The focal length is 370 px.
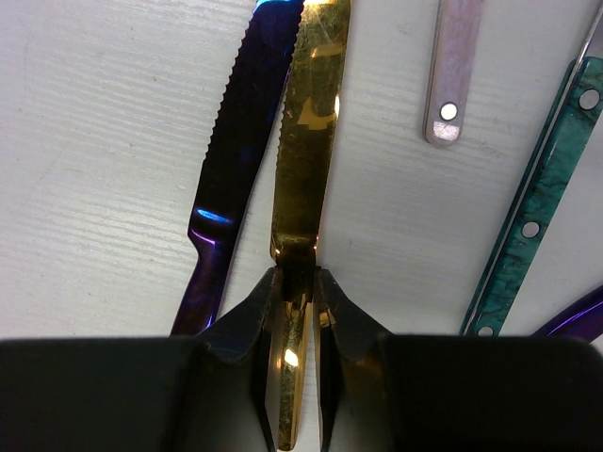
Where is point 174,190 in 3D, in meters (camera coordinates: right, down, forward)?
(-0.046, -0.013, 0.138)

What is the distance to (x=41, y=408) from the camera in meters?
0.03

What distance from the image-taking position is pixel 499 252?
140mm

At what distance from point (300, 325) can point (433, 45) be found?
0.11 metres

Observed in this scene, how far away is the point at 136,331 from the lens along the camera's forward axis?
0.528 feet

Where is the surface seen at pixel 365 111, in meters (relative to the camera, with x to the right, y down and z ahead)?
(0.023, -0.039, 0.127)

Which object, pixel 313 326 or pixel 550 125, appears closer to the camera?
pixel 550 125

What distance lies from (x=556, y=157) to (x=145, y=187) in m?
0.14

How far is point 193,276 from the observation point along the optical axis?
149mm

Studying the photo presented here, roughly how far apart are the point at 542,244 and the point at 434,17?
0.306 ft

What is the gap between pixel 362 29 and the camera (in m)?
0.12

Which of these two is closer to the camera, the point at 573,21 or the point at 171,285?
the point at 573,21

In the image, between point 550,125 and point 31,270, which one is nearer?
point 550,125

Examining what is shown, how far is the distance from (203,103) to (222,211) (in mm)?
39

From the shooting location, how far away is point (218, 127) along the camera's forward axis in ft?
0.42

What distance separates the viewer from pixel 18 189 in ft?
0.46

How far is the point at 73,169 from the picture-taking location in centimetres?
13.6
